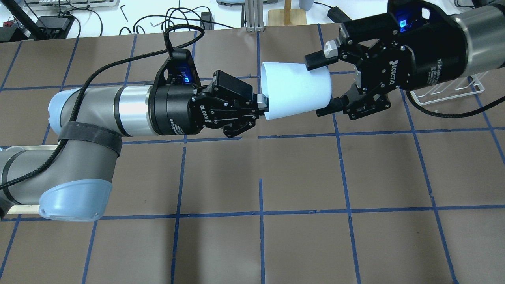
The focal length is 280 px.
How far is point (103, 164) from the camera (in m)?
0.373
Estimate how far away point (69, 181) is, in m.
0.338
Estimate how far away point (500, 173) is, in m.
0.797
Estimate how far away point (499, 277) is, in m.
0.693
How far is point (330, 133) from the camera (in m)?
0.874
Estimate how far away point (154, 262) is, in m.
0.746
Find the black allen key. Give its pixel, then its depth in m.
(122, 11), 1.283 m
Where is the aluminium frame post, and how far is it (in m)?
(254, 8), 0.970 m
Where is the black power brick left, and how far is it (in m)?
(52, 23), 1.230 m
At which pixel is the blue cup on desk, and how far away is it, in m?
(305, 5), 1.181 m
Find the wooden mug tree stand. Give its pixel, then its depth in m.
(288, 16), 1.161 m
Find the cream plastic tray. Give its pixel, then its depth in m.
(19, 209), 0.823 m
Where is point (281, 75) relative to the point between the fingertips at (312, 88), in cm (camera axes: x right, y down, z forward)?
-4.4, -1.2, -2.7
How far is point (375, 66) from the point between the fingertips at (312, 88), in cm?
8.2
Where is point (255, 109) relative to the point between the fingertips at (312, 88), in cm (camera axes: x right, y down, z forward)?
-7.7, 2.5, 1.9
